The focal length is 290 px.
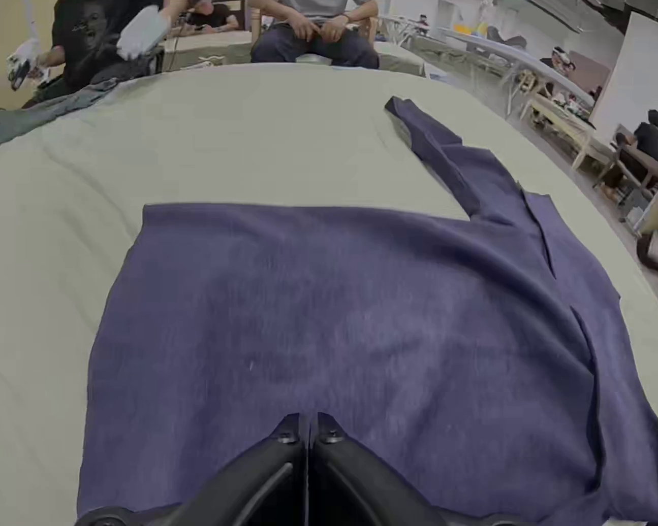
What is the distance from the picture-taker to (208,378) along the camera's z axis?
16.0cm

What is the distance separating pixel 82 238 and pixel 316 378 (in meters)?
0.28

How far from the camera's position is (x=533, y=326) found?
20.2 cm

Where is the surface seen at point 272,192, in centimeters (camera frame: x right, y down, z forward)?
(-5.9, -7.5, 29.7)

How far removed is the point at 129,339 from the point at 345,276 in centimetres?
16.8

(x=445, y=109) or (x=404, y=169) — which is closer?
(x=404, y=169)

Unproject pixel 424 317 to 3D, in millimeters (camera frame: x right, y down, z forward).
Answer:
(71, 39, 205)

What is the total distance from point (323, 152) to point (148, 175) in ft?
0.75

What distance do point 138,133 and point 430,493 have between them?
57.6 centimetres

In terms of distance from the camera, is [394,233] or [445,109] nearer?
[394,233]

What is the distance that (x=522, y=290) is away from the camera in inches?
8.66

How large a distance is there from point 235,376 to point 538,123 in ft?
16.07

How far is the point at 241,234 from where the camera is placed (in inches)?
9.37

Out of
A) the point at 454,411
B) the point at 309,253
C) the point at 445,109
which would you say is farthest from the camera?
the point at 445,109

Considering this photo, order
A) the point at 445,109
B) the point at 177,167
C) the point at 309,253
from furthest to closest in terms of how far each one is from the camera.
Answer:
the point at 445,109, the point at 177,167, the point at 309,253

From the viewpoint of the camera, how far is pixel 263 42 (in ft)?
3.12

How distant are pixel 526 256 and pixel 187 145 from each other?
1.442 feet

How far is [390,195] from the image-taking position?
32.4 cm

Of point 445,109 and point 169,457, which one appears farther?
point 445,109

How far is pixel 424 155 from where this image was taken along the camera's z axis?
1.293ft

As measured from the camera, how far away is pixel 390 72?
0.83 m

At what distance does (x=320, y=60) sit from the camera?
113.0 cm

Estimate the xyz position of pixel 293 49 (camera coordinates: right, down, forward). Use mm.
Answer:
(-133, -940, 1045)
